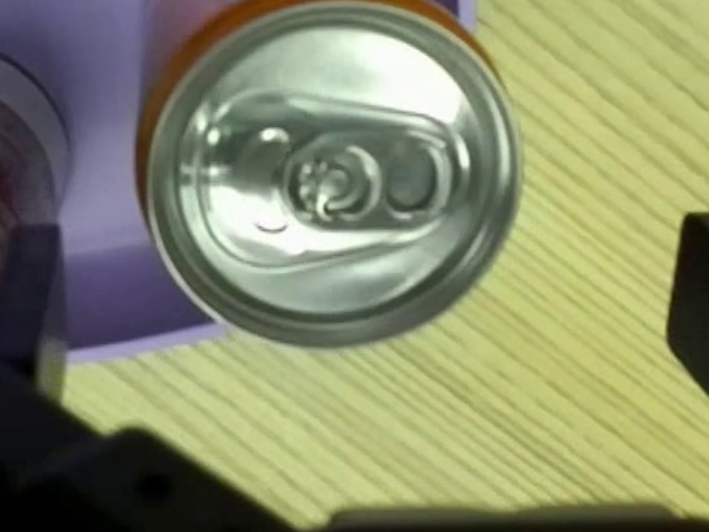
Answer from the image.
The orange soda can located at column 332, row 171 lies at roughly 160 mm from the camera.
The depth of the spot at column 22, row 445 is 100 mm.
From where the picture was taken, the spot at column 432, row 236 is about 166 mm away.
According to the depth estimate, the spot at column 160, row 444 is 95 mm from the camera.
